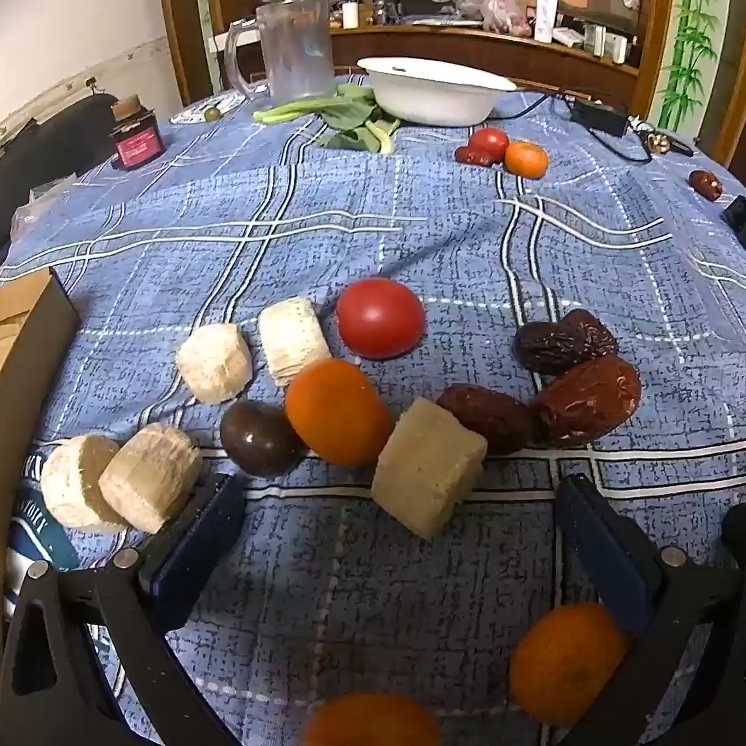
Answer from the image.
If the camera were centred on the tomato at 381,319 and should pan to centre the dark round fruit at 257,437, which pan direction would be an error, left or right?
Options: right | left
right
If the tomato at 381,319's image x-coordinate (increasing rightward) were mistakenly reported using the dark round fruit at 257,437's, would the value be too large or too small?
Options: too large | too small
too small
Trimming the image upward from its lower edge, which of the tomato at 381,319 or the dark round fruit at 257,437 is the last to be trimmed off?
Options: the tomato | the dark round fruit
the tomato
